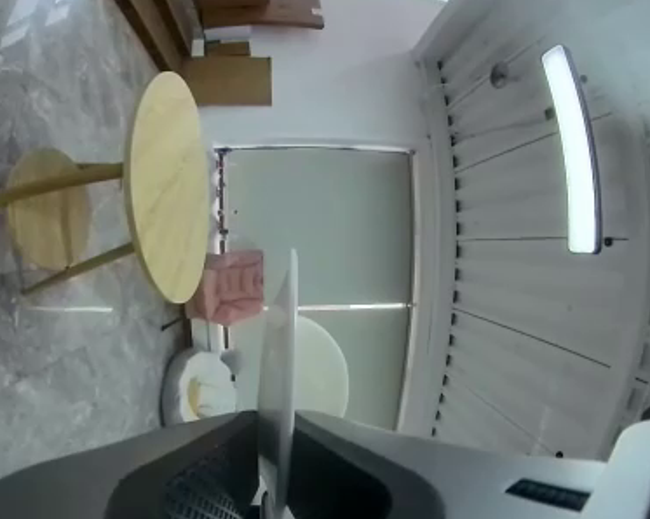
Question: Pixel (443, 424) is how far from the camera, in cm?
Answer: 265.3

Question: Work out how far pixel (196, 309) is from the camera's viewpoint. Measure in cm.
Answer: 185.6

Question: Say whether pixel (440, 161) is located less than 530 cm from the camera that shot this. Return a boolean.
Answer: True

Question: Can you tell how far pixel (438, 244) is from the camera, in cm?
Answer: 271.9

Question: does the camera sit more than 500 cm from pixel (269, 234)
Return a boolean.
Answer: False

